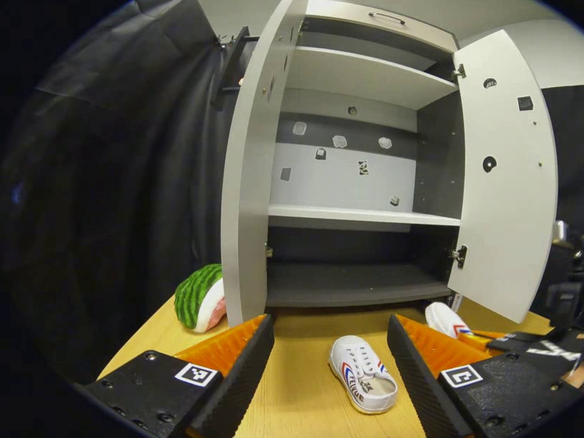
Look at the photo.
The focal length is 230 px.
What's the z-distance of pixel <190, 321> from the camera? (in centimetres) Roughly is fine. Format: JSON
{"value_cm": 46}
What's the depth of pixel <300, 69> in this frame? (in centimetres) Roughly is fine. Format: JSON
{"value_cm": 50}
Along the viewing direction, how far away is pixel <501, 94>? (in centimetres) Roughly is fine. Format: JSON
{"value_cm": 26}
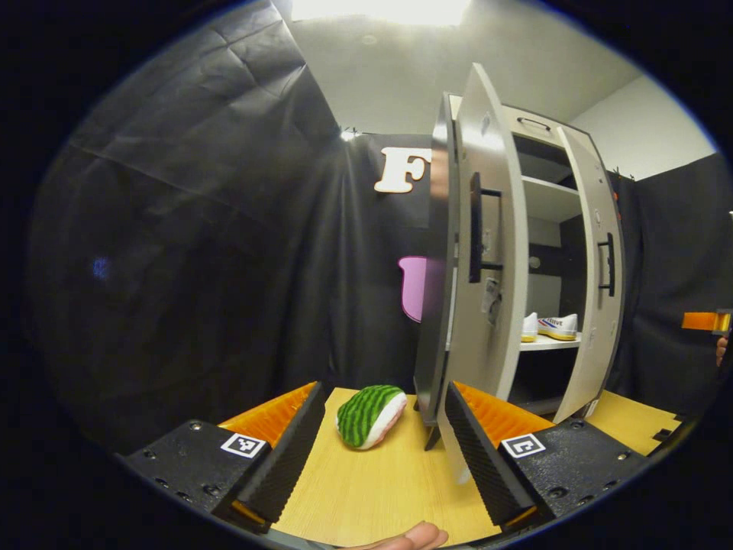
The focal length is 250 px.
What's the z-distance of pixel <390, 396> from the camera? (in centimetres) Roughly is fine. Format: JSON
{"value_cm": 59}
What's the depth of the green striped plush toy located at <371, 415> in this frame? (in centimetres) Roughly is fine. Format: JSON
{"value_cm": 52}
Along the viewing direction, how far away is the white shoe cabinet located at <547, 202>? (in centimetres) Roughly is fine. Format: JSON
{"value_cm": 54}
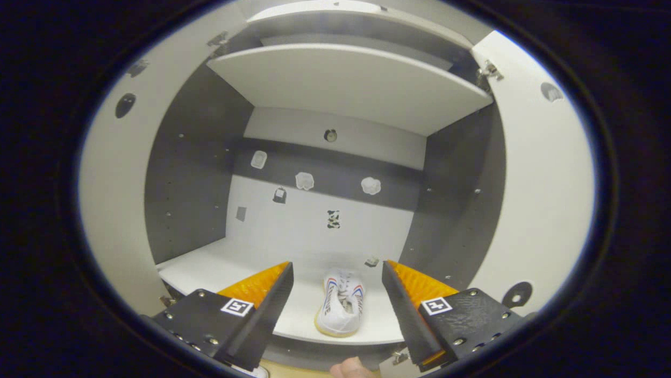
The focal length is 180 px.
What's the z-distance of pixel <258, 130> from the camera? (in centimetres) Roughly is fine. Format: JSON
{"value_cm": 37}
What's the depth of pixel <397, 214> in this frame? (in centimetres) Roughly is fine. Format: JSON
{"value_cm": 41}
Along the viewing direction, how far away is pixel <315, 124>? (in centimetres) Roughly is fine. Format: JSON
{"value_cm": 38}
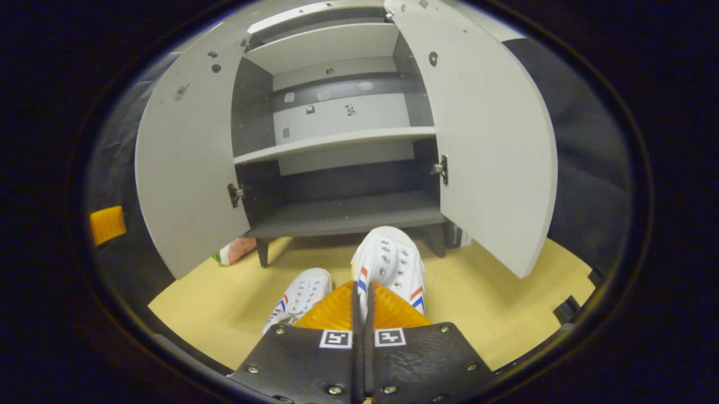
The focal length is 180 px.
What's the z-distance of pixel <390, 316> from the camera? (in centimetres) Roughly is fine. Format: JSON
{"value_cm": 9}
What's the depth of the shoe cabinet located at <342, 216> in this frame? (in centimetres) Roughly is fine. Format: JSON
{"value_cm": 45}
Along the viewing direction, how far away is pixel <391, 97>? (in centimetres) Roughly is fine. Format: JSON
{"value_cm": 55}
